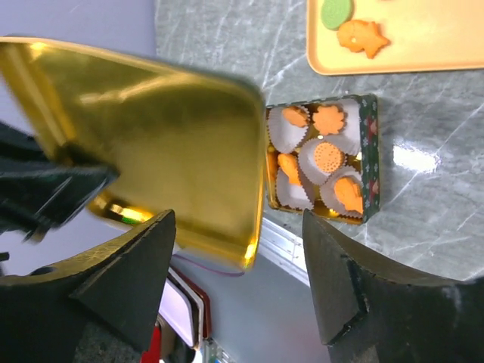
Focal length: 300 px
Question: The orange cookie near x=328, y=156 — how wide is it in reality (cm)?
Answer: roughly 4.6 cm

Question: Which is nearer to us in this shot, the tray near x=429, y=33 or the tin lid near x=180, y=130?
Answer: The tin lid is nearer the lens.

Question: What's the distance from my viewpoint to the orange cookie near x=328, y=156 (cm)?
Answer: I'd estimate 44.1 cm.

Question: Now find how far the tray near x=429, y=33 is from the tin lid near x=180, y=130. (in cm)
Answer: My estimate is 30.9 cm.

